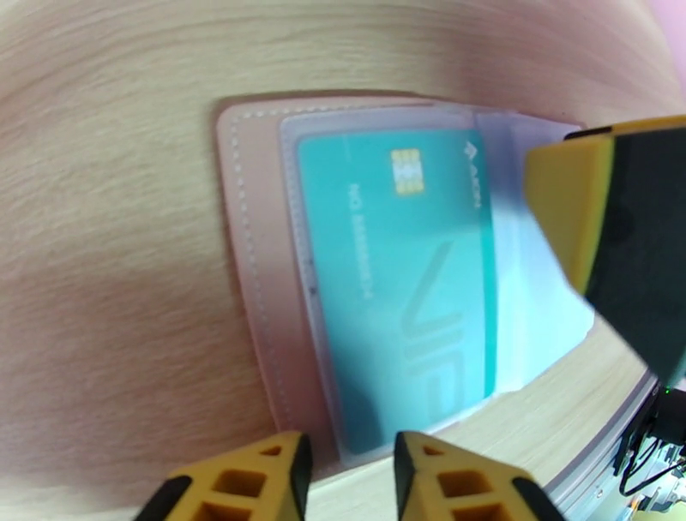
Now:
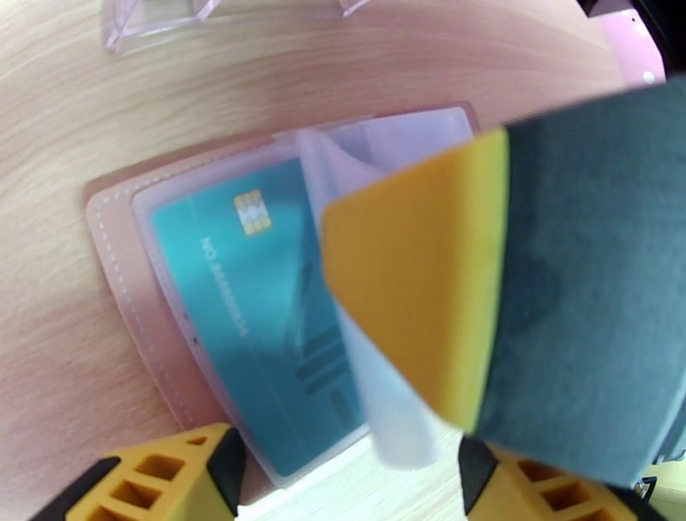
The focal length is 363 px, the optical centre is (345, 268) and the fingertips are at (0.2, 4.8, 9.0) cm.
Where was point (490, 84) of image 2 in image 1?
[588, 92]
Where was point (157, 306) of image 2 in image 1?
[281, 246]
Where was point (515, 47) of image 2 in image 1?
[608, 63]
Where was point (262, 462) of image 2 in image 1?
[340, 442]
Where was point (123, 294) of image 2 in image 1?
[243, 226]
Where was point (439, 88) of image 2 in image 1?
[548, 84]
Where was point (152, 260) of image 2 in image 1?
[289, 193]
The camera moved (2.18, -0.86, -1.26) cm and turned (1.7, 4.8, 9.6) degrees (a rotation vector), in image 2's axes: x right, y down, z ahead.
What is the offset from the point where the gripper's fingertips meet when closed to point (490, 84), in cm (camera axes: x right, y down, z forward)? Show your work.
In image 1: (588, 92)
Lens distortion: too large to triangulate
Estimated depth: about 16.2 cm
Right of the camera: about 7.7 cm
Down from the camera: about -9.8 cm
From the fingertips = (right, down, depth) - fingertips = (7.7, -9.8, 16.2) - (0.2, 4.8, 9.0) = (7.5, -14.6, 7.2) cm
Is that point where the fingertips would close? no
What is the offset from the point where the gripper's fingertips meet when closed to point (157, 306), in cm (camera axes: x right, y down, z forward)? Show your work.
In image 1: (281, 246)
Lens distortion: too large to triangulate
Estimated depth: about 9.2 cm
Right of the camera: about -5.3 cm
Down from the camera: about 1.1 cm
From the fingertips = (right, down, depth) - fingertips = (-5.3, 1.1, 9.2) - (0.2, 4.8, 9.0) = (-5.5, -3.7, 0.2) cm
Is that point where the fingertips would close? no
